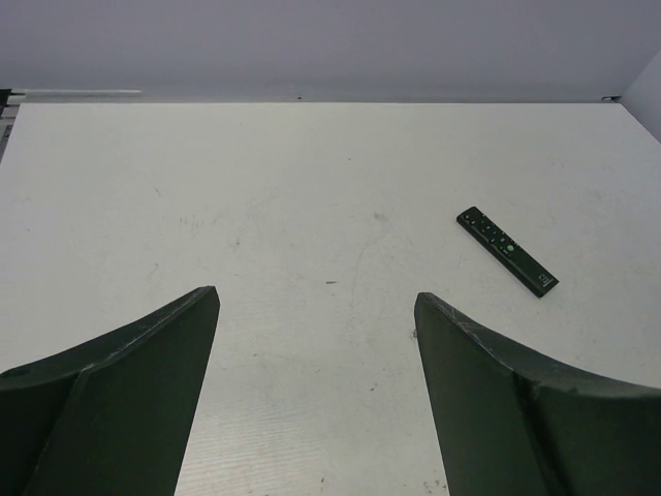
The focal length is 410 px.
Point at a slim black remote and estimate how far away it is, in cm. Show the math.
Pixel: (538, 279)
Opposite edges: (462, 212), (549, 289)
Size in the image = √((549 - 462)² + (289 - 212)²) = 116 px
Real size ≈ 14.7 cm
Distance = focal length · real size / size in the image = 410 · 14.7 / 116 = 52.0 cm
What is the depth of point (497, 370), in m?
0.08
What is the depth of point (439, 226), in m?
0.56
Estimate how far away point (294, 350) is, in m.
0.43
